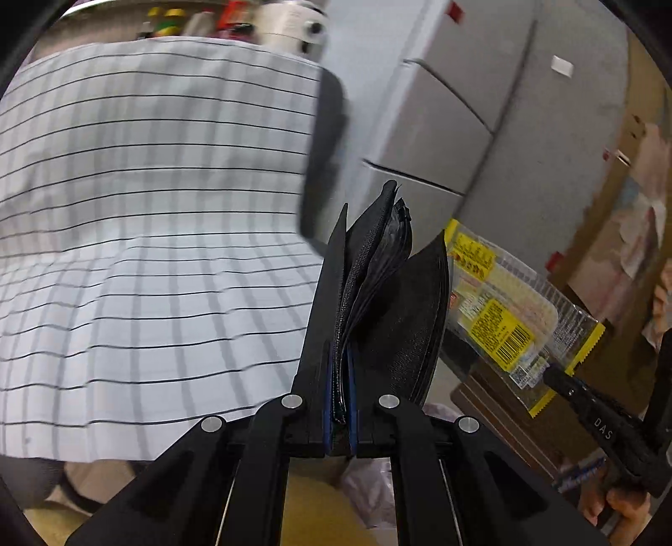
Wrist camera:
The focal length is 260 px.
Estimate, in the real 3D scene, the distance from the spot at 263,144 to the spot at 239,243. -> 0.174 meters
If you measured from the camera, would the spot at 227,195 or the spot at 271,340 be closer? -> the spot at 271,340
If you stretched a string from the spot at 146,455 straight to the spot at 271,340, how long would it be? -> 0.171 meters
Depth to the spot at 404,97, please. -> 0.415 meters
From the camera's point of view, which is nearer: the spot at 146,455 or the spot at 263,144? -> the spot at 146,455
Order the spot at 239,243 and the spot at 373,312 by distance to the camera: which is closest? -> the spot at 373,312
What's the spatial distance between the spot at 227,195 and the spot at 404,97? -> 0.400 meters
